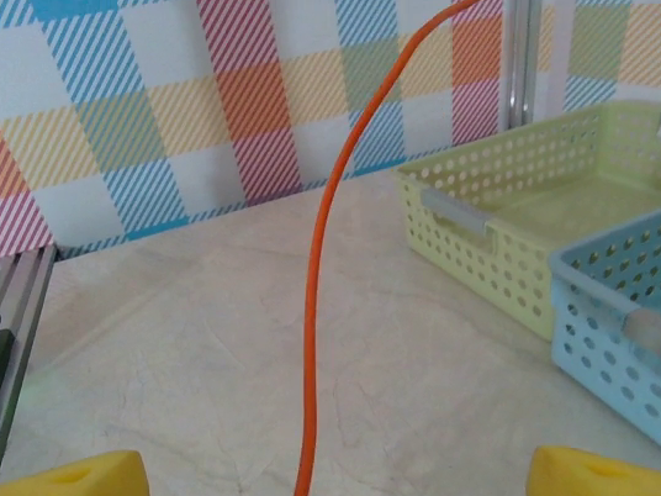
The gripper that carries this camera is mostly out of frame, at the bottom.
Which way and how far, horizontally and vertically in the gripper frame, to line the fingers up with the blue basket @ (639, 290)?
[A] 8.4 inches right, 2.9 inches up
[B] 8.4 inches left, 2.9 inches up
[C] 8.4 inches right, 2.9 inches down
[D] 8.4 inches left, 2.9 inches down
C
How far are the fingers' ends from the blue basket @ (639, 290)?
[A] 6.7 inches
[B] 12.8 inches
B
